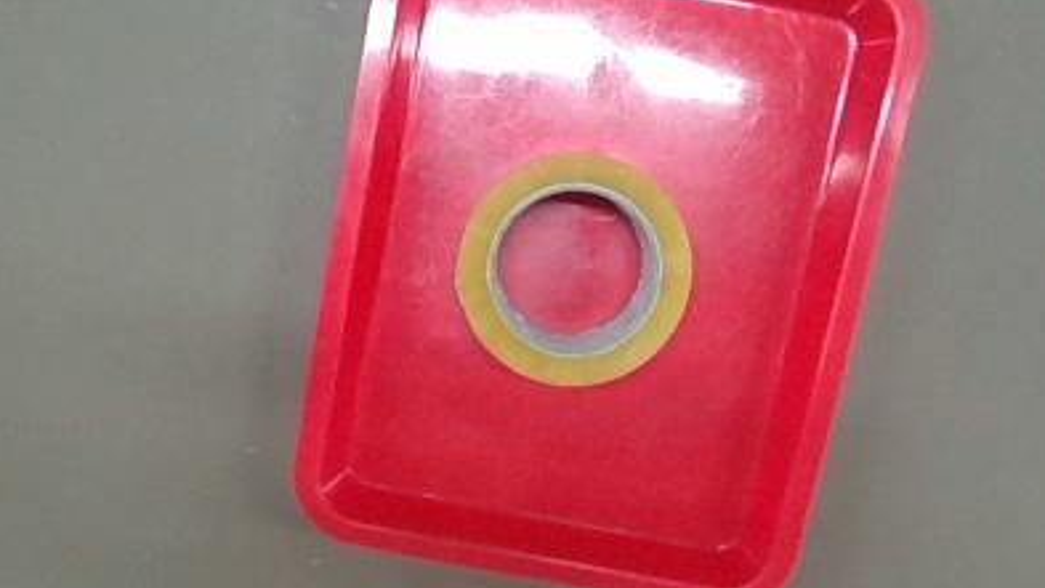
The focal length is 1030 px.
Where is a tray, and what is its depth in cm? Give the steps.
Position in the image: (541, 466)
Edges: (338, 197), (862, 302)
Span in pixels = sqrt((862 - 338)^2 + (302 - 197)^2) = 534 px
Physical span: about 26.3 cm
Depth = focal length * physical span / span in pixels = 1030 * 26.3 / 534 = 50.7 cm
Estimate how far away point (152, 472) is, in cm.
55.6
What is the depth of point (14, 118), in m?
0.526
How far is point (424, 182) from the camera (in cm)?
52.9
